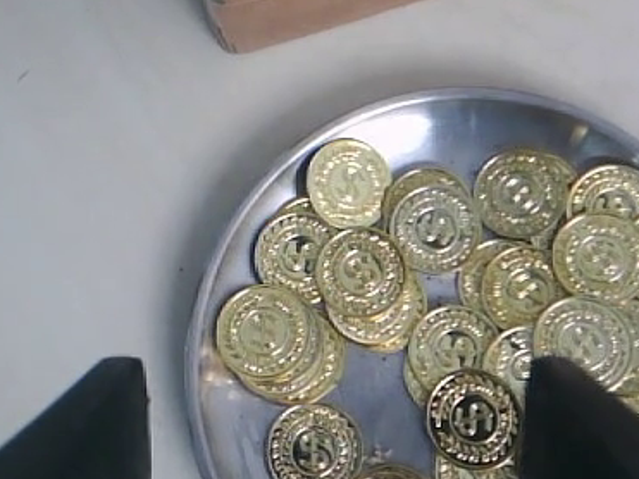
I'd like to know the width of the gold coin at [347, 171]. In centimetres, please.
Looks like 3.2 centimetres.
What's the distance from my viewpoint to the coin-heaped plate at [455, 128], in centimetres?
32.8 centimetres.
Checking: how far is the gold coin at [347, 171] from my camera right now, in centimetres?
Its depth is about 32.3 centimetres.
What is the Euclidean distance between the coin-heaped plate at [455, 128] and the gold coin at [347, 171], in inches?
That's roughly 1.8 inches.
